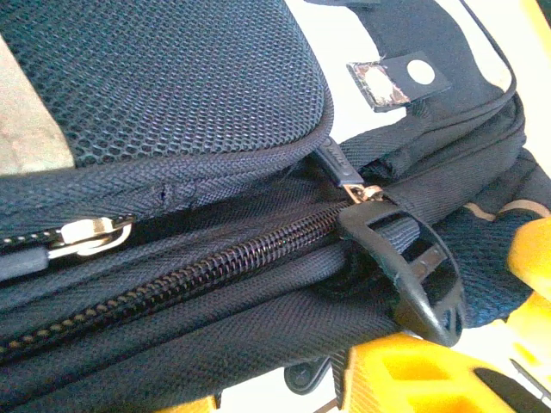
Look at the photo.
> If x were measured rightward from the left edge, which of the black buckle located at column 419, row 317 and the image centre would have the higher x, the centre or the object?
the object
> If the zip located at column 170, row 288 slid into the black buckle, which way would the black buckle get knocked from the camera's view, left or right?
right
